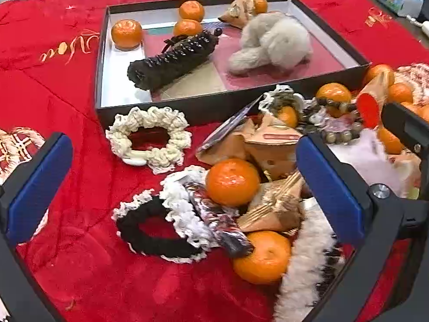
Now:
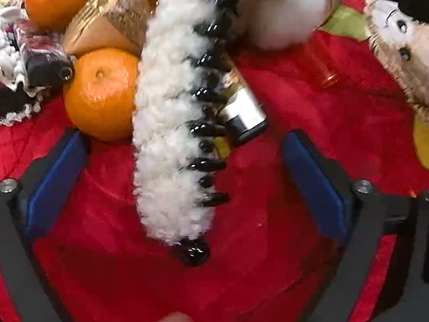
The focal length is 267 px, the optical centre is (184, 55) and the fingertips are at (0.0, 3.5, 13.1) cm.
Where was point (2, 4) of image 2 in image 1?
[167, 158]
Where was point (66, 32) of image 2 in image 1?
[242, 215]
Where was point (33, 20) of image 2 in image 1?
[212, 197]
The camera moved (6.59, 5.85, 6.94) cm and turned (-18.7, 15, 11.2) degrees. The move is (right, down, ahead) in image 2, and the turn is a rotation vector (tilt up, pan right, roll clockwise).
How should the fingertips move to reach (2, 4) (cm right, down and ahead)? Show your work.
Match in image 1: (167, 158)
Lens distortion: too large to triangulate
Estimated depth ≈ 15.4 cm
Right of the camera ≈ -12.9 cm
Down from the camera ≈ -3.6 cm
From the fingertips = (right, down, depth) − fingertips = (-12.9, -3.6, 15.4) − (0.0, 3.5, 13.1) = (-12.9, -7.1, 2.3) cm
Between the fingers? no
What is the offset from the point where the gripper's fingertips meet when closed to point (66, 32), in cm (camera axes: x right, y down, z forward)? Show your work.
Match in image 1: (242, 215)
Lens distortion: too large to triangulate
Estimated depth ≈ 11.8 cm
Right of the camera ≈ -5.6 cm
Down from the camera ≈ -1.1 cm
From the fingertips = (right, down, depth) − fingertips = (-5.6, -1.1, 11.8) − (0.0, 3.5, 13.1) = (-5.6, -4.6, -1.3) cm
Between the fingers? no
